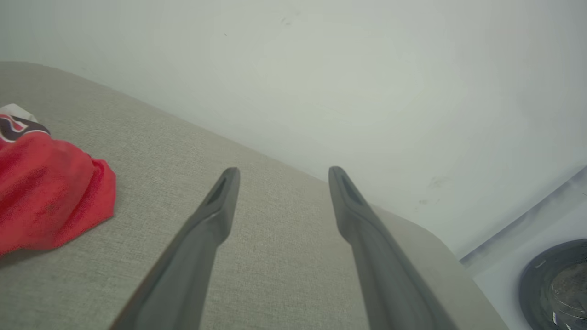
Prompt: Give me the range from the camera to the spot at pixel 328,132. Answer in centimeters. Leave out the unit.
Response: 65.6

Prompt: Give me the direct distance from the spot at pixel 386,141 to the spot at pixel 408,138. Answer in centimeters. Leave out the unit.
Response: 7.3

Prompt: How far is the spot at pixel 515,220 to the spot at pixel 147,212, in centimeters? Leave out the unit.
Response: 141.7

Prompt: Next: the spot at pixel 515,220 or the spot at pixel 147,212, which is closer to the camera?
Response: spot at pixel 147,212

Prompt: is the camera less than 18 centimetres away from the spot at pixel 324,210
Response: No

